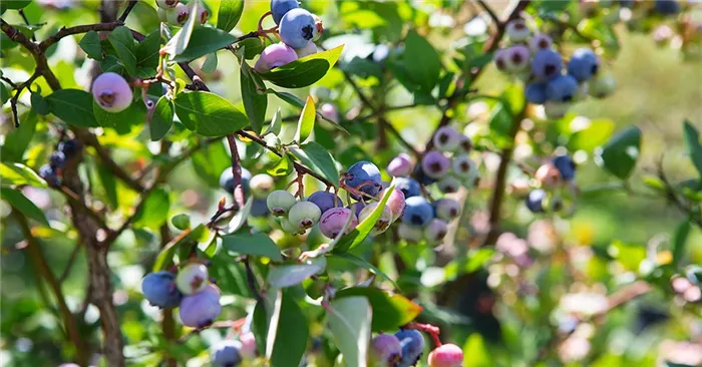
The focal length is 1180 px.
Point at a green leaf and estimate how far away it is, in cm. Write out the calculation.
Pixel: (384, 307)
Edge pixels: (341, 290), (414, 318)
Size in the image = √((414 - 341)² + (318 - 290)²) = 78 px
True size ≈ 2.7 cm
Distance from the camera = focal length · true size / size in the image = 1180 · 2.7 / 78 = 40.8 cm
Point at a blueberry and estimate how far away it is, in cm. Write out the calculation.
Pixel: (275, 57)
Edge pixels: (254, 66), (294, 49)
Size in the image = √((294 - 254)² + (66 - 49)²) = 43 px
True size ≈ 1.5 cm
Distance from the camera = focal length · true size / size in the image = 1180 · 1.5 / 43 = 41.2 cm
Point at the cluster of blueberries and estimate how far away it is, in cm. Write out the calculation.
Pixel: (552, 70)
Edge pixels: (501, 48), (604, 96)
Size in the image = √((604 - 501)² + (96 - 48)²) = 114 px
True size ≈ 5.7 cm
Distance from the camera = focal length · true size / size in the image = 1180 · 5.7 / 114 = 59.0 cm
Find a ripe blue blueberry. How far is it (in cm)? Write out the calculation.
Pixel: (200, 309)
Edge pixels: (181, 318), (219, 300)
Size in the image = √((219 - 181)² + (318 - 300)²) = 42 px
True size ≈ 1.4 cm
Distance from the camera = focal length · true size / size in the image = 1180 · 1.4 / 42 = 39.3 cm
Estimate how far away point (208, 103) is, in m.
0.399
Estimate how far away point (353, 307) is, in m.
0.377
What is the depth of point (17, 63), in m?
0.546
